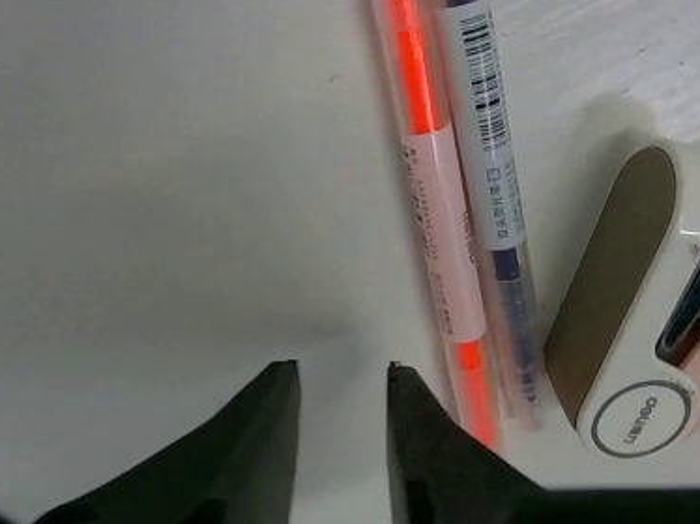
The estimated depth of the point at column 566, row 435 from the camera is 18 centimetres.
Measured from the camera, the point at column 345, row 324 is 16 centimetres away.
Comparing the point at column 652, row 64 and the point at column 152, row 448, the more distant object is the point at column 152, row 448.
